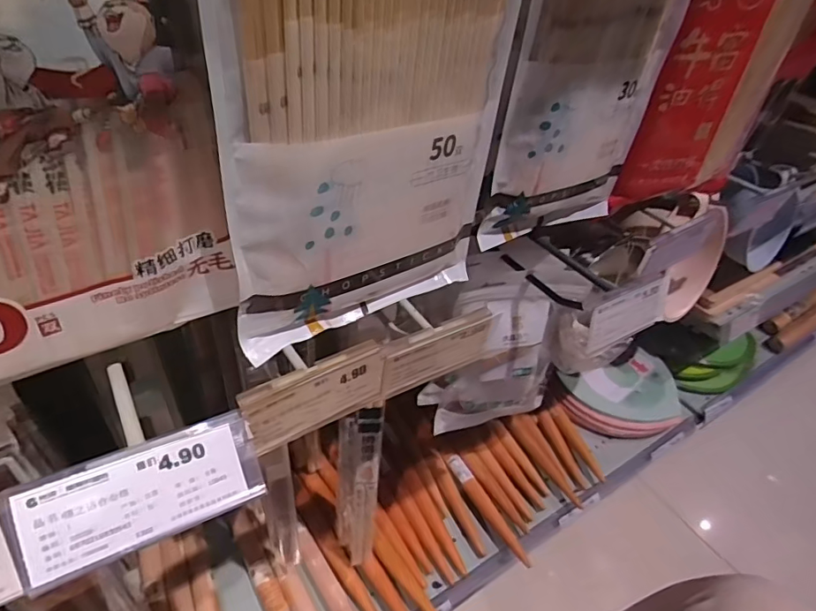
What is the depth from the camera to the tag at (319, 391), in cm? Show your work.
Edges: (246, 426), (384, 367)
True size parallel to the image plane ≈ 8.4 cm
Apparent size = √((384 − 246)² + (426 − 367)²) = 150 px
Focal length ≈ 510 px
Depth = focal length × true size / apparent size = 510 × 8.4 / 150 = 28.6 cm
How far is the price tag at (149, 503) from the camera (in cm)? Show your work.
Edges: (9, 549), (257, 460)
True size parallel to the image plane ≈ 12.2 cm
Apparent size = √((257 − 9)² + (549 − 460)²) = 263 px
Depth = focal length × true size / apparent size = 510 × 12.2 / 263 = 23.7 cm
